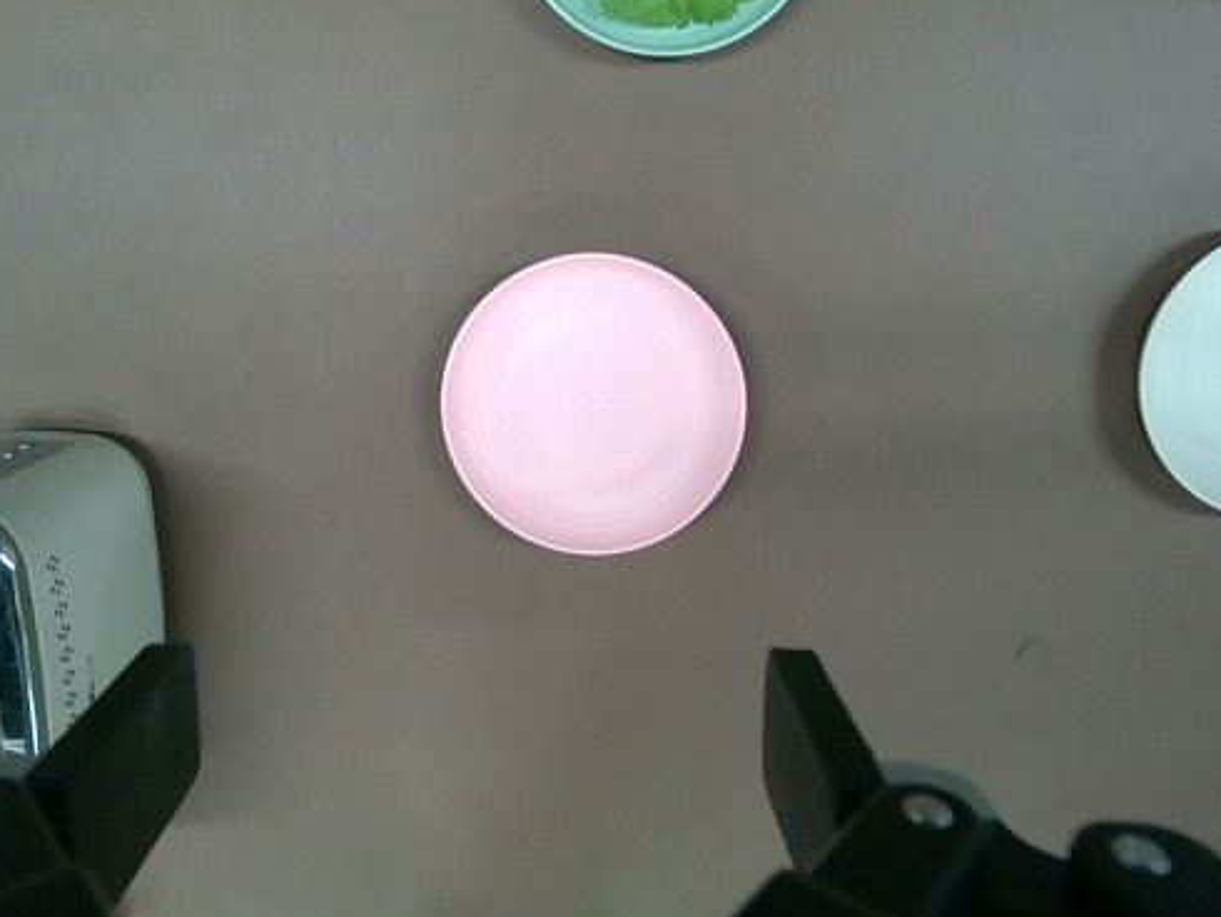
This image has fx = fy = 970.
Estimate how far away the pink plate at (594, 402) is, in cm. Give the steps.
True size ≈ 20.1 cm
Edges: (442, 403), (746, 403)
Size in the image = 746 - 442 = 304 px
Depth = focal length · true size / size in the image = 970 · 20.1 / 304 = 64.1 cm
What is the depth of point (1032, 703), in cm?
67.3
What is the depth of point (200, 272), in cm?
64.7
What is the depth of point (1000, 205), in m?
0.64
